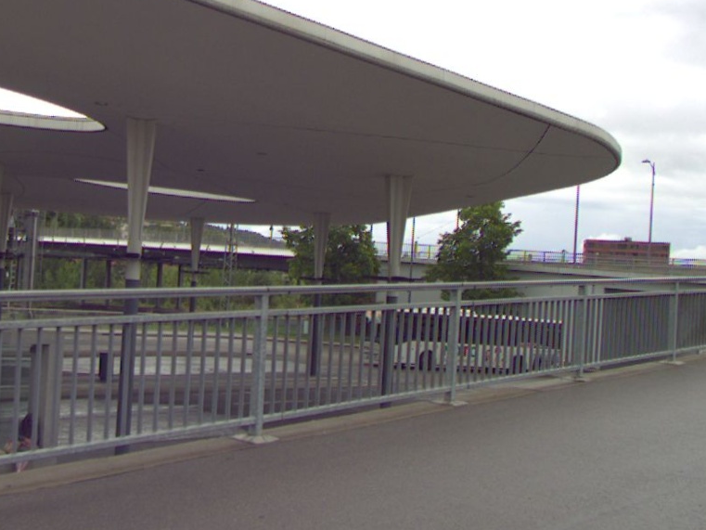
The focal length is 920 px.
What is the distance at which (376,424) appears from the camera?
2710 cm

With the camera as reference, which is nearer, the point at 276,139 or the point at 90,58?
the point at 90,58

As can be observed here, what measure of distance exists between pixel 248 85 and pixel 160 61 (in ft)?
6.90

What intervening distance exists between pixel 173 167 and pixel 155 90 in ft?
36.2

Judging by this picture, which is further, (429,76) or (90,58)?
(429,76)

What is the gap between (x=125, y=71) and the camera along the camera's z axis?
48.6 ft

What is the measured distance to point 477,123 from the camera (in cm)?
2069

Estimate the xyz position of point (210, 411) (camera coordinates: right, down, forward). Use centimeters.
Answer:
(-413, 412, 2669)

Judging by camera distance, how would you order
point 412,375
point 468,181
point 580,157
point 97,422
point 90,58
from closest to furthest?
point 412,375 < point 90,58 < point 97,422 < point 580,157 < point 468,181

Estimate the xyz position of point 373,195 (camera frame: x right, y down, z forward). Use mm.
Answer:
(598, -2314, 32720)

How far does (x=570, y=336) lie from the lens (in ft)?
32.9

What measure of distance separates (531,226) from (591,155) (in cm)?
4120

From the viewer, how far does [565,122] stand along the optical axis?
2166 centimetres

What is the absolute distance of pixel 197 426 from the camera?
938 inches

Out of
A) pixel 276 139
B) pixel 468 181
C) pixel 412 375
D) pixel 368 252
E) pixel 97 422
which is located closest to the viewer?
pixel 412 375

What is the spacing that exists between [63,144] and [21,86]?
382 inches

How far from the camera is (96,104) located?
17273 mm

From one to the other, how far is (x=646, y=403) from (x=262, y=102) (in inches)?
406

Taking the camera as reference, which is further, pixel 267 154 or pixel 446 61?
pixel 267 154

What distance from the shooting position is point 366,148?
21775mm

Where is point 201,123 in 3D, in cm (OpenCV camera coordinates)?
(-314, -284, 1913)

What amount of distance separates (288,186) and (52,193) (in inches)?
549

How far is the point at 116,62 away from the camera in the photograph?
564 inches
